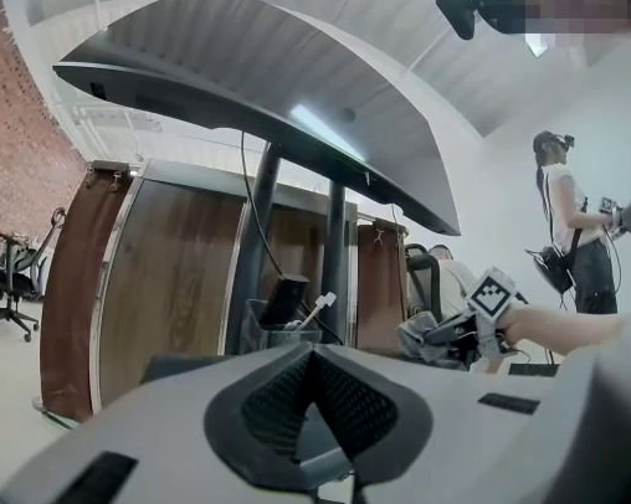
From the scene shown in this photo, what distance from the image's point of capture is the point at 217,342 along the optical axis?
1.460 ft

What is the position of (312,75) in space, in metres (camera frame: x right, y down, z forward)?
(-0.007, -0.456, 0.371)

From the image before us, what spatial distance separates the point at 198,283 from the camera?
1.533 ft

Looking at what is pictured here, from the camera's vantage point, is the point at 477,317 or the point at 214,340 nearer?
the point at 477,317

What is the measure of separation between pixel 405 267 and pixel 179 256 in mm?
836

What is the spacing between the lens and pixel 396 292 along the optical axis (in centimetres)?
71.7

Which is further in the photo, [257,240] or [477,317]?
[257,240]

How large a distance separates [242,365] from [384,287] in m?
0.694

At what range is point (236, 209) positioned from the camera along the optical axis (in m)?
0.555

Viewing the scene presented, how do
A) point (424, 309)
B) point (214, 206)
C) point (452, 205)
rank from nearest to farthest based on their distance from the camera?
point (214, 206) < point (452, 205) < point (424, 309)

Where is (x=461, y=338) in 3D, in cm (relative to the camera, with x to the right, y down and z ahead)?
(26.5, 15.8, 27.3)

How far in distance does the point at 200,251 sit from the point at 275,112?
0.415 meters

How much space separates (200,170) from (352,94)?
0.536 m

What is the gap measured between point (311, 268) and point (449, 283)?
0.979 meters

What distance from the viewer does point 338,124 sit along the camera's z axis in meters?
0.369

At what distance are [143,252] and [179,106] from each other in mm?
415

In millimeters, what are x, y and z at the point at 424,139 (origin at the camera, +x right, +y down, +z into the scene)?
(484, -498, 687)

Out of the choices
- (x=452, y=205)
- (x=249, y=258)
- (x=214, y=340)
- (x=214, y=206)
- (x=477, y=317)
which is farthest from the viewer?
(x=452, y=205)

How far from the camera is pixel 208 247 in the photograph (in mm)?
500

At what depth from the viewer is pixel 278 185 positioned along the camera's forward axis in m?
0.619

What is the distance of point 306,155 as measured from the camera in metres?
0.360

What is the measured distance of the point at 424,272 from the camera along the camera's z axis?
1.038 meters

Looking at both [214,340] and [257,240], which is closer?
[257,240]
